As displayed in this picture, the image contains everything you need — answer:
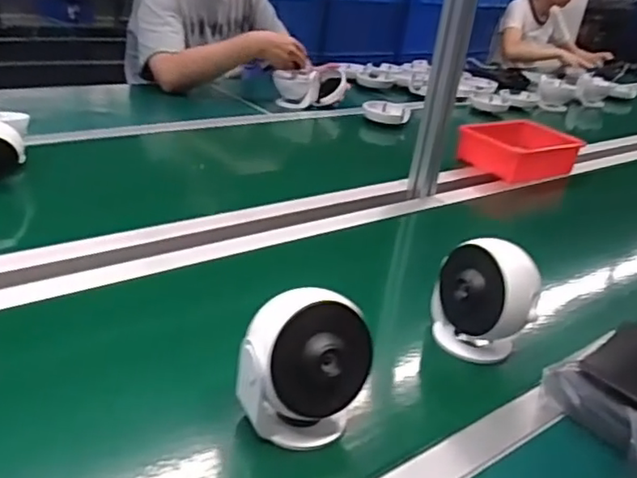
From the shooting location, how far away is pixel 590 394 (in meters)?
0.608

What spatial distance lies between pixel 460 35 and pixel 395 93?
84.0 centimetres

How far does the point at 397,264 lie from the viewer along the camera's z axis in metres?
1.237

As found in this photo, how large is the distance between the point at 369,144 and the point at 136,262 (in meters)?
0.851

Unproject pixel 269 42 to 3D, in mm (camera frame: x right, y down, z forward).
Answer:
(-120, -487, 1530)

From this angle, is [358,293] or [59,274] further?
[358,293]

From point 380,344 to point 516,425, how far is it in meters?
0.626

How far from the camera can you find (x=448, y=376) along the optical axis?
31.71 inches

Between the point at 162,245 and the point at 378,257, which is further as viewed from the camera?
the point at 378,257

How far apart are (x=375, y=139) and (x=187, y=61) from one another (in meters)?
0.511

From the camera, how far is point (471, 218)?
135.6 centimetres

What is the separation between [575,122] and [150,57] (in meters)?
1.414

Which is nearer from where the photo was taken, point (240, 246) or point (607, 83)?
point (240, 246)

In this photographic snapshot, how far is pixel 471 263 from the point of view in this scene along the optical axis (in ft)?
2.306

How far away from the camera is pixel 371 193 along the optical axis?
1.191m

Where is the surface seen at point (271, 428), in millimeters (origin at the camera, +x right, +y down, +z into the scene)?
(-43, 171, 559)

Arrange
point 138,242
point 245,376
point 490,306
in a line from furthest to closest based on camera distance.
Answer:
point 138,242
point 490,306
point 245,376

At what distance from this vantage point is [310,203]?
44.53 inches

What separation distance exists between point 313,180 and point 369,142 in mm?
176

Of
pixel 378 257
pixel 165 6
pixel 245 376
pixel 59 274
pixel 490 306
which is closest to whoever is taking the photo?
pixel 245 376

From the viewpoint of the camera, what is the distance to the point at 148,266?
896mm

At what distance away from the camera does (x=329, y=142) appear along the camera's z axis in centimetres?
162.8

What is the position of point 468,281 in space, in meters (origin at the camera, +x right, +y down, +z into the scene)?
(0.169, 0.048, 0.699)
